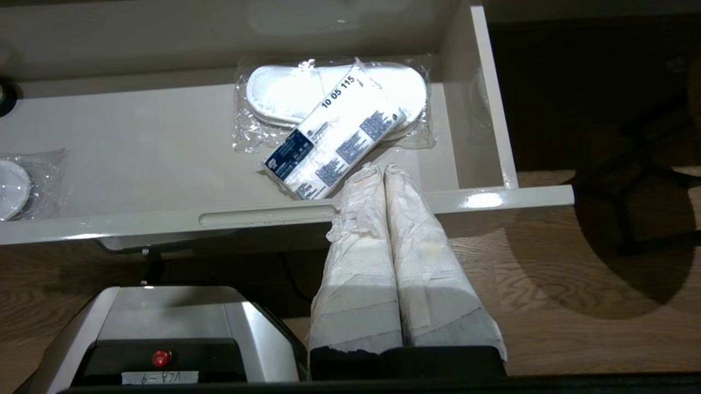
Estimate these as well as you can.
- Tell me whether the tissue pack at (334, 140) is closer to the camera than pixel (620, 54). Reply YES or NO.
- YES
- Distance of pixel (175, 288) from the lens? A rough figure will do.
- Approximately 25 in
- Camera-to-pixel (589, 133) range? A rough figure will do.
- Approximately 38 in
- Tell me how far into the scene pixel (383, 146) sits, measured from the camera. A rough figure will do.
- Approximately 21 in
